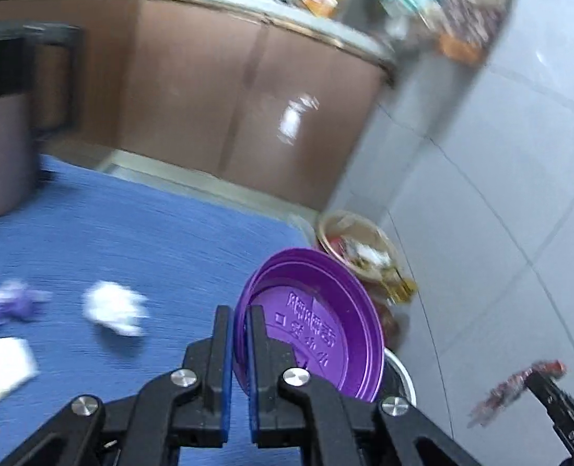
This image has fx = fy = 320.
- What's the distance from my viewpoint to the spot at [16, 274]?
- Approximately 25.4 centimeters
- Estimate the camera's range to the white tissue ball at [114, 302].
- Approximately 25.6 centimeters
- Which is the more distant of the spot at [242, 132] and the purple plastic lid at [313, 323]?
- The spot at [242, 132]
